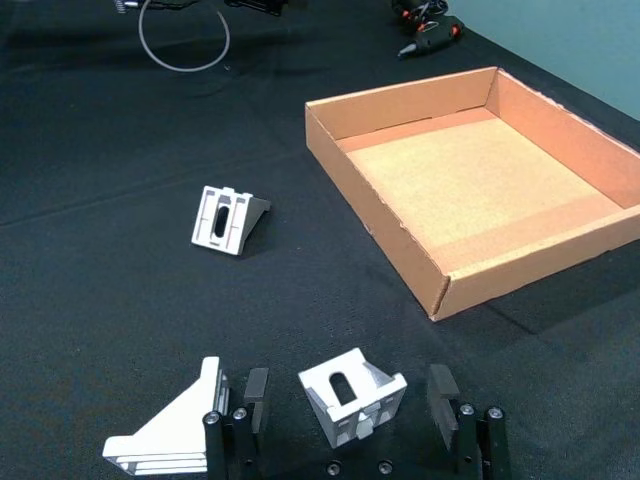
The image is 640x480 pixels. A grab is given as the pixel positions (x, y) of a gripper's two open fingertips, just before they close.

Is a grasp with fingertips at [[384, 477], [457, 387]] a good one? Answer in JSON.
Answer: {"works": false, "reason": "slips"}

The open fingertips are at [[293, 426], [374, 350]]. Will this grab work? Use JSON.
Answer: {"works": true}

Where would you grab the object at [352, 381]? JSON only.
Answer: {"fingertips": [[292, 420], [395, 371]]}

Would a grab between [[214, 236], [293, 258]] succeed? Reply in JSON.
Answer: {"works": false, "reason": "finger_hits_object"}

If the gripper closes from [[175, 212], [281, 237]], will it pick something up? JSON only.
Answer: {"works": true}

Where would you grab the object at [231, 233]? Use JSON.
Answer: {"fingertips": [[195, 209], [269, 228]]}

